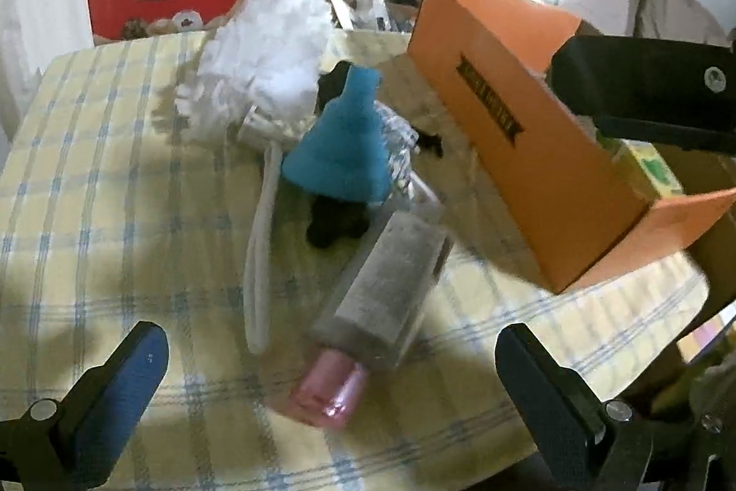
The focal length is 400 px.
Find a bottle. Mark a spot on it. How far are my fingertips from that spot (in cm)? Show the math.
Where the fingertips would meet: at (330, 317), depth ≈ 13.1 cm
Bottle: at (367, 326), depth ≈ 15.8 cm
Ahead = object depth - fingertip depth = 15.8 - 13.1 = 2.7 cm
Right of the fingertips ≈ 1.5 cm
Down from the fingertips ≈ 1.1 cm
Distance = √(ahead² + right² + down²) = √(2.7² + 1.5² + 1.1²) = 3.3 cm
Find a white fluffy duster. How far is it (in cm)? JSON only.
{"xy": [261, 60], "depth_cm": 23.6}
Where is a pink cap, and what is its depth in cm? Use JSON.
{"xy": [325, 398], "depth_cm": 14.1}
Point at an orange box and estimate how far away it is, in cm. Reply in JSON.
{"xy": [484, 46], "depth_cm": 25.6}
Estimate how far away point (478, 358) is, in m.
0.188
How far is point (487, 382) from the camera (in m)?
0.179
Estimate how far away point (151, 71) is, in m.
0.300
